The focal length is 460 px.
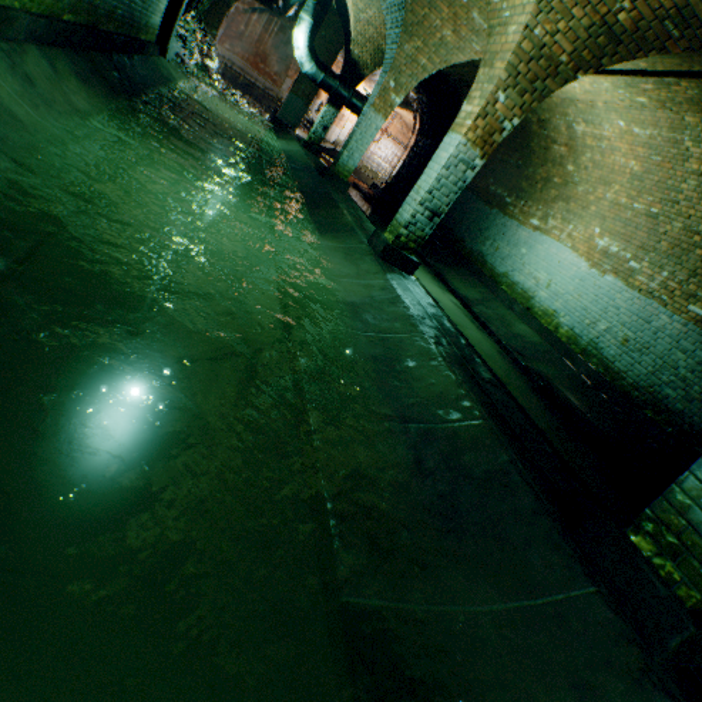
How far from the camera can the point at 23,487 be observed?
1.62m

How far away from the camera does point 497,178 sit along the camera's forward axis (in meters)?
13.3

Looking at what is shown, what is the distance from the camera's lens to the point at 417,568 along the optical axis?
216 cm

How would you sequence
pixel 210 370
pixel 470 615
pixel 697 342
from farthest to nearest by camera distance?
pixel 697 342, pixel 210 370, pixel 470 615

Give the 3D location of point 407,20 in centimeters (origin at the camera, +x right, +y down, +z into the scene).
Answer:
(114, -654, 855)

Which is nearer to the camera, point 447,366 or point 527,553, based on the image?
point 527,553

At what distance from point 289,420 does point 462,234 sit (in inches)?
494

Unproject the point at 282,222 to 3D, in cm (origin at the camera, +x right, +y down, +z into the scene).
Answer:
(-91, -176, 615)

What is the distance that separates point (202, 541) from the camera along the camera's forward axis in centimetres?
184

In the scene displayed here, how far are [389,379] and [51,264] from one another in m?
2.34

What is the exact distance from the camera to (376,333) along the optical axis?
422cm

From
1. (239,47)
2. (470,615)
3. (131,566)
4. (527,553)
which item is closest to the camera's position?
(131,566)

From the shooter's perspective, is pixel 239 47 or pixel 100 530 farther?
pixel 239 47

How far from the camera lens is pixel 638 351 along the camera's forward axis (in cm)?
785

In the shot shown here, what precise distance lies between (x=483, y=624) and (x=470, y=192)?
47.1 feet

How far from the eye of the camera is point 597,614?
84.6 inches

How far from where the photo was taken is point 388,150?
33916 millimetres

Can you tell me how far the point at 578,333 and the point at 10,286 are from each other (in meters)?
9.22

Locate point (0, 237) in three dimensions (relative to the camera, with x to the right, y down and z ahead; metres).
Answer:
(-1.80, -0.60, 2.41)

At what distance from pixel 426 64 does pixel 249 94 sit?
2330cm

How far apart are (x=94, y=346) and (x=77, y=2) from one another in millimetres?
5830

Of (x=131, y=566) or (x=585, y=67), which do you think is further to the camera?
(x=585, y=67)

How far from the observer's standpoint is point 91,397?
209 centimetres
